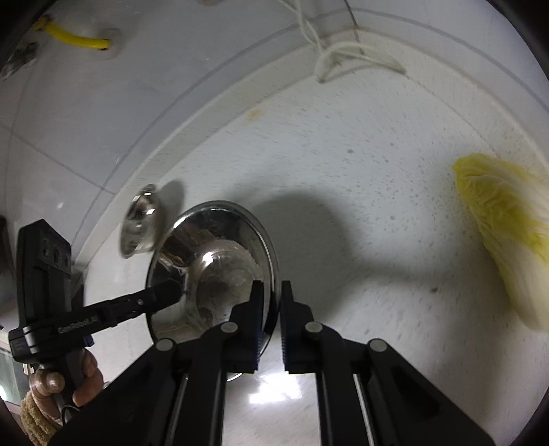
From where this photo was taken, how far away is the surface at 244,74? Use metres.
0.288 m
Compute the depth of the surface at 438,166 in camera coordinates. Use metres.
0.144 m
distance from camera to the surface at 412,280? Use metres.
0.129 m
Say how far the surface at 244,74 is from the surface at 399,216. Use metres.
0.330 m
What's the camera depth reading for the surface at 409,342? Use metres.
0.113 m
